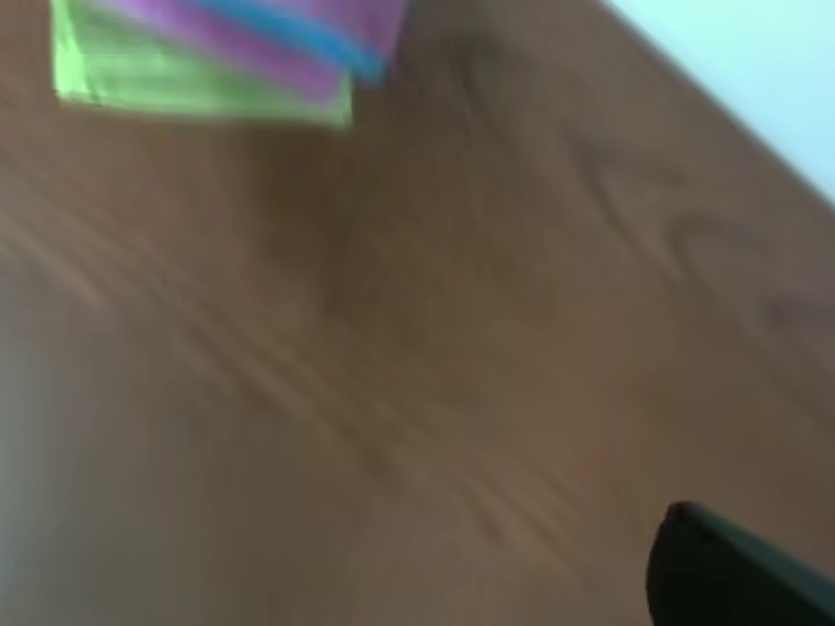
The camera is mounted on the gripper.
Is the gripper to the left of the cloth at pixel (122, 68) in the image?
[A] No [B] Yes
[A]

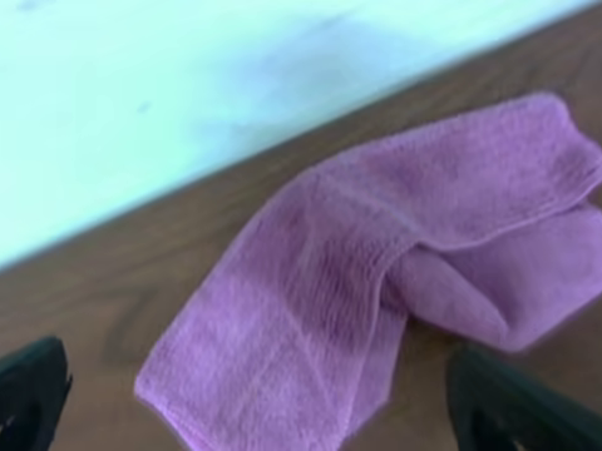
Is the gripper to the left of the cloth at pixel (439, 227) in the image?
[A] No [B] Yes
[B]

